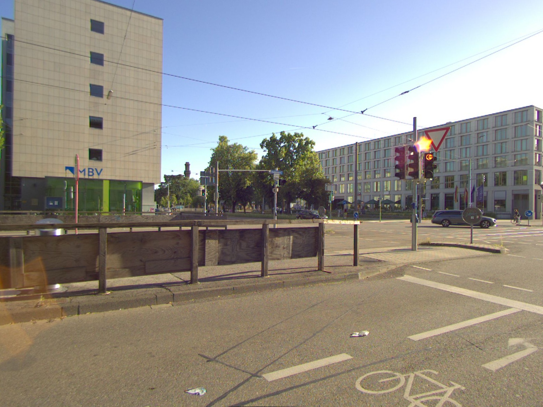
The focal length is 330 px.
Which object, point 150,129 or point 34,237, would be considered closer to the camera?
point 34,237

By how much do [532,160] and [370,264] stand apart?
276 ft

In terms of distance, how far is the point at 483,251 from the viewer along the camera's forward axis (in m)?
11.2

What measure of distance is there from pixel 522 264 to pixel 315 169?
164 feet

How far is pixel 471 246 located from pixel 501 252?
41.9 inches

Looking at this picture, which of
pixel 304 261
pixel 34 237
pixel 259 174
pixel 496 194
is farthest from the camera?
pixel 496 194

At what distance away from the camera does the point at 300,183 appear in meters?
59.3

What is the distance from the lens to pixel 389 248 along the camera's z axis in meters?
11.1

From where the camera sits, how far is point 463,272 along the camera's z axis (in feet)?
25.2

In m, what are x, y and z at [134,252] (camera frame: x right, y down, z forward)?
(-2.17, 0.75, 5.24)

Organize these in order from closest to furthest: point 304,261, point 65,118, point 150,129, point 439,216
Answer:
point 304,261
point 439,216
point 65,118
point 150,129

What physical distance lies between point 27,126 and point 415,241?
36.1m

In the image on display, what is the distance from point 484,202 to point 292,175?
48.3m

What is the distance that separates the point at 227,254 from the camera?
6.10 meters

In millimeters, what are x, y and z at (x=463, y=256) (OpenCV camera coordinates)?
(5631, 1506, 9983)

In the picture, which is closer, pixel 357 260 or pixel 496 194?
pixel 357 260

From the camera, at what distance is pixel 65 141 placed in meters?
33.8

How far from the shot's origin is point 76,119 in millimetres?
34353

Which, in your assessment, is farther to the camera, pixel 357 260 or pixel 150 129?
pixel 150 129

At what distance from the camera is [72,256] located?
481 centimetres

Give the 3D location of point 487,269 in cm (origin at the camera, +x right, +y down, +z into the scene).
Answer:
(521, 154, 821)

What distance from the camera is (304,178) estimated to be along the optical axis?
2319 inches

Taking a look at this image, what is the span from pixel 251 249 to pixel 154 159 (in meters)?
35.2
